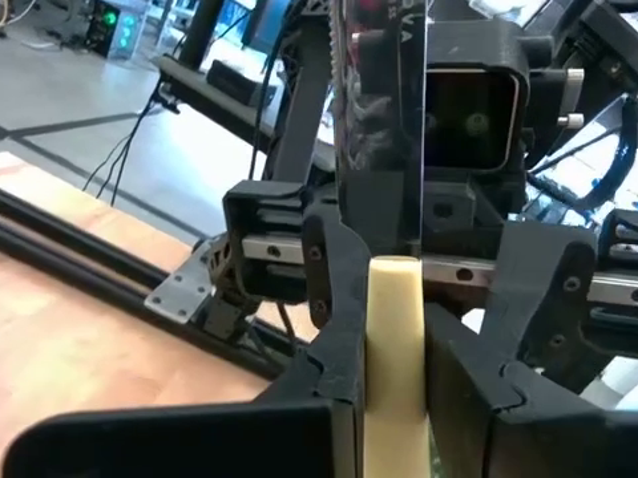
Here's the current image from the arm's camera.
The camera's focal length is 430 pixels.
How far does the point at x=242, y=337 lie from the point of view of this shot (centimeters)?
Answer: Around 49.5 cm
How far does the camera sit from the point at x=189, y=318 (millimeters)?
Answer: Around 480 mm
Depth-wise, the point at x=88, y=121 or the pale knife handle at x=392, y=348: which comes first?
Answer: The pale knife handle at x=392, y=348
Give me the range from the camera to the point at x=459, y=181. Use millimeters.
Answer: Around 167 mm
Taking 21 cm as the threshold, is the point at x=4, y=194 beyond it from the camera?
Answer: Yep
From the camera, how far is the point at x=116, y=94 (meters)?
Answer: Around 3.528 m
